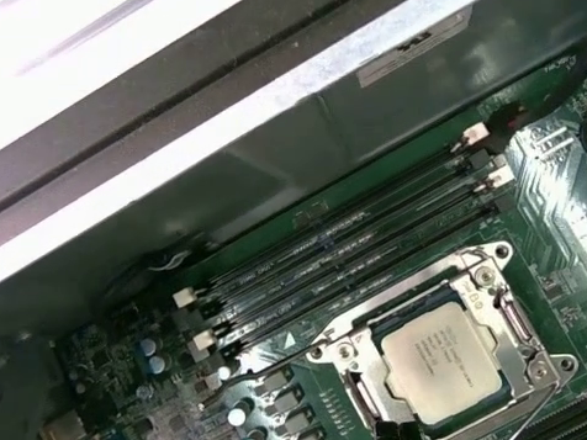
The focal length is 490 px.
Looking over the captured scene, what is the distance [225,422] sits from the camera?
228 mm

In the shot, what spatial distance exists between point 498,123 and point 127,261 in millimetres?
155

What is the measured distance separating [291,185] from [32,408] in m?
0.126

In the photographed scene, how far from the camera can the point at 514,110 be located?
0.625 ft

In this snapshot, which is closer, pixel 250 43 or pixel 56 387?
pixel 250 43

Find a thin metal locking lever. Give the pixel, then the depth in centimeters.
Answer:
(518, 433), 20.0 centimeters

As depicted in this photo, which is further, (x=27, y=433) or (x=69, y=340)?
(x=69, y=340)

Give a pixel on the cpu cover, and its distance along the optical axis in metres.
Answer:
[504,327], 0.201 metres

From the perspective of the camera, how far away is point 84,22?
27.4 cm

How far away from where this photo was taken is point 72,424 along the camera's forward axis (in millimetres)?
216

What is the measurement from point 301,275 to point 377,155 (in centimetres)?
6.4

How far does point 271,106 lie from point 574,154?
0.589 ft

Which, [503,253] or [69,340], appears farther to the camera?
[69,340]

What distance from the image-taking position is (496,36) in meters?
0.138

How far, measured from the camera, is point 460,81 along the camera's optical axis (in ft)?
0.566

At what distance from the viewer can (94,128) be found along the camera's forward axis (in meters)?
0.080

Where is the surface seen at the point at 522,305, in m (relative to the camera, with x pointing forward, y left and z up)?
(0.205, -0.099, -0.037)

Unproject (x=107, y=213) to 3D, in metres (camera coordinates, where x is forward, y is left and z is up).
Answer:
(0.081, 0.029, 0.001)

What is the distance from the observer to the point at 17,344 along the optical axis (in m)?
0.190
